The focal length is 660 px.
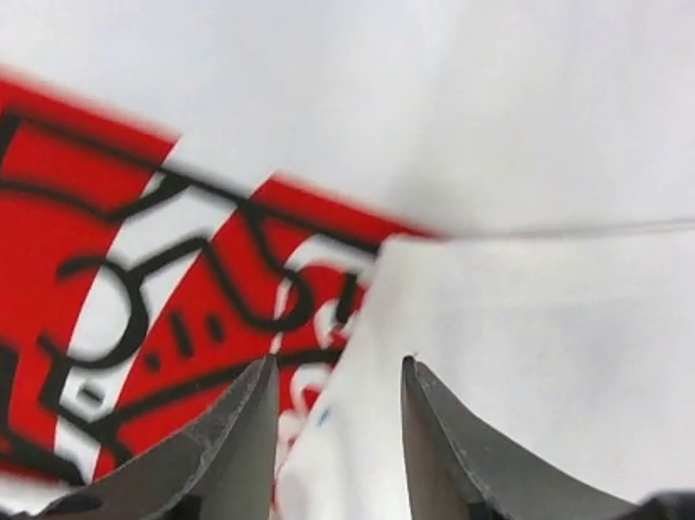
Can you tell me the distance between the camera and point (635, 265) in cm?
26.1

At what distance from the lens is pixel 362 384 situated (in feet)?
0.823

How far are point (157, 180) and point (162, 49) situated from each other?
45mm

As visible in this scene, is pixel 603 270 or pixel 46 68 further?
pixel 603 270

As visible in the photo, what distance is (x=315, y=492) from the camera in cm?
25.4

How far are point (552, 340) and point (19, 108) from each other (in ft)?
0.699

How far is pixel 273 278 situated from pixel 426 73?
9.3cm

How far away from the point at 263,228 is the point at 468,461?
0.164 m

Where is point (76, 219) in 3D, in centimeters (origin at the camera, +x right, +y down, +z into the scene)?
(-9.5, -1.4, 22.9)

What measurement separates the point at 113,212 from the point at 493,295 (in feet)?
0.471

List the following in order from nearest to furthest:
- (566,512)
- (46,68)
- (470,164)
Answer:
1. (566,512)
2. (46,68)
3. (470,164)

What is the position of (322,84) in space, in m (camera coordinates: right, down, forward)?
(-0.009, -0.062, 0.236)

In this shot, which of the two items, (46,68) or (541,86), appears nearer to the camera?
(46,68)

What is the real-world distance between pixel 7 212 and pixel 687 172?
254 millimetres

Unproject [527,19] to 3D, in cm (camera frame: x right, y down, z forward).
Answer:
(6.6, -8.8, 24.3)

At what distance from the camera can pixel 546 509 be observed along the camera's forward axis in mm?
69

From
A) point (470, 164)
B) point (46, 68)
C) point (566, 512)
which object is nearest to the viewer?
point (566, 512)

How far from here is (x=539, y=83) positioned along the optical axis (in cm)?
24.7

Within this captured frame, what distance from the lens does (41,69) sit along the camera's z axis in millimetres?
222

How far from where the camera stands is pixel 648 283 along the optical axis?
0.263 meters

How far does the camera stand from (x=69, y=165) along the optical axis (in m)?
0.227

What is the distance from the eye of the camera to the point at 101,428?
0.239 m

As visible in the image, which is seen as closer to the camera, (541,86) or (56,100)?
(56,100)
